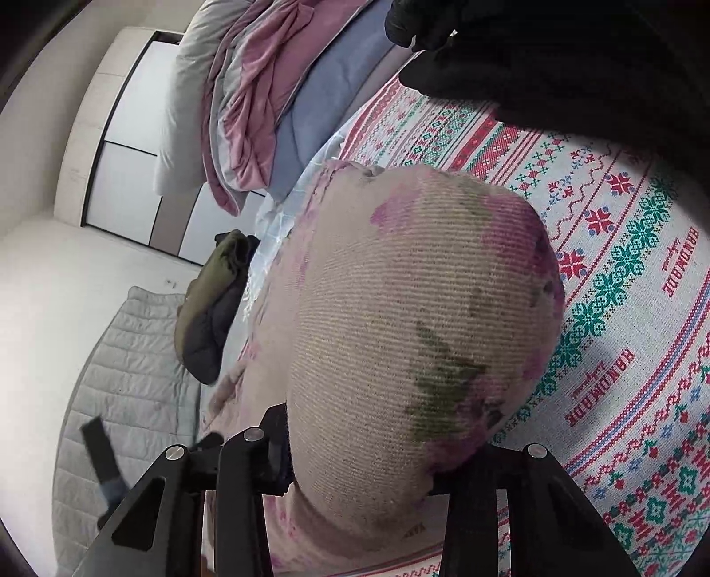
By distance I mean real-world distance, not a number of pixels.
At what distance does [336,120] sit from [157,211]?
6.452 ft

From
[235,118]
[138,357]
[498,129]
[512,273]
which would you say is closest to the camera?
[512,273]

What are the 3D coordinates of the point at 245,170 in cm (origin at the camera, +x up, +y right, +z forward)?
(28.0, -22.1, 46.3)

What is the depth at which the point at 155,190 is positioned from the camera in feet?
1.527

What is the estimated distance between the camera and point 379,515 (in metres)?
0.062

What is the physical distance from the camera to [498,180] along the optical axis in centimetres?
14.1

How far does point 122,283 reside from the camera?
1328 mm

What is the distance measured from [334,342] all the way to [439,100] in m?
0.301

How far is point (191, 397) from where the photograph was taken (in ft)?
3.047

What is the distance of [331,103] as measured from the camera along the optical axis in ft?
1.330

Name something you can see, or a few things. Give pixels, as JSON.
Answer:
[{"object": "black garment", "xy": [555, 53]}]

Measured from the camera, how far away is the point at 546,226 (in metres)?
0.108

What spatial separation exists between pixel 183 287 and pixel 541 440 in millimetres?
2042

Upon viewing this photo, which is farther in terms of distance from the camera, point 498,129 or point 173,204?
point 173,204

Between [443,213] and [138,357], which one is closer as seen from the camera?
[443,213]

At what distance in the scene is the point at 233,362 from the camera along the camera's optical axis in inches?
24.38

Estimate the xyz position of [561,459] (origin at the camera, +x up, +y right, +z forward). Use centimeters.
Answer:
(-6.0, 8.2, 7.4)

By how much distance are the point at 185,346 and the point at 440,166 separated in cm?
94.6
